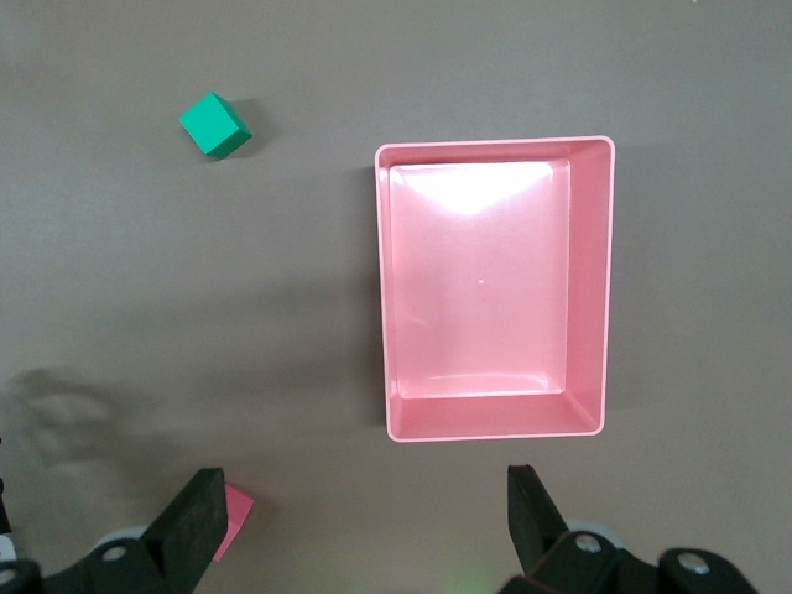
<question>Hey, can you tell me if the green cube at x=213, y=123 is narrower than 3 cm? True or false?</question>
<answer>false</answer>
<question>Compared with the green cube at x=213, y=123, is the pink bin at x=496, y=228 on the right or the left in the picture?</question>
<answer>right</answer>
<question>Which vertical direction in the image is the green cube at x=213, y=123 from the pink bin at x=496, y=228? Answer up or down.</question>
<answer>up</answer>
